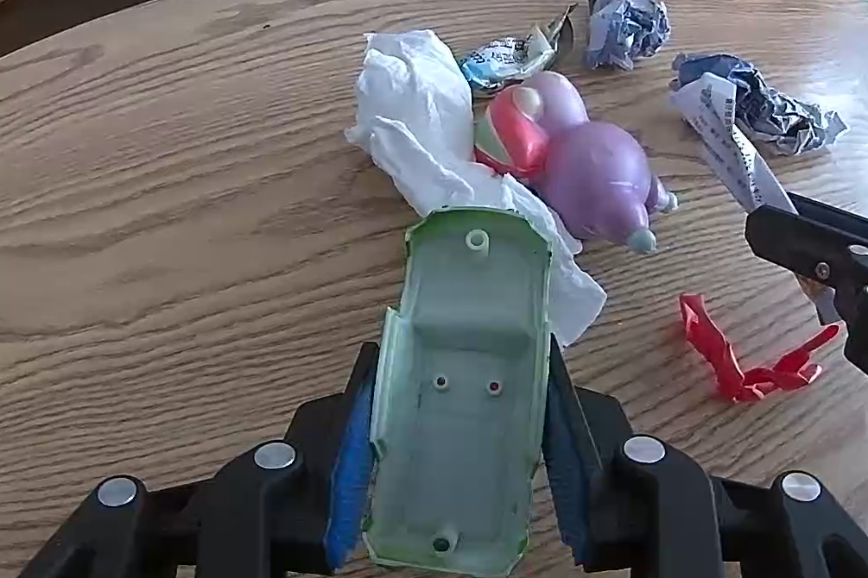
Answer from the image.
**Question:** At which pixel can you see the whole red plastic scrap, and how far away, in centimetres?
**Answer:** (730, 370), 15.7 centimeters

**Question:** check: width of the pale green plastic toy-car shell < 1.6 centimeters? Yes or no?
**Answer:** no

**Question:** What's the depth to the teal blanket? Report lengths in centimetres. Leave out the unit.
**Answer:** no teal blanket visible

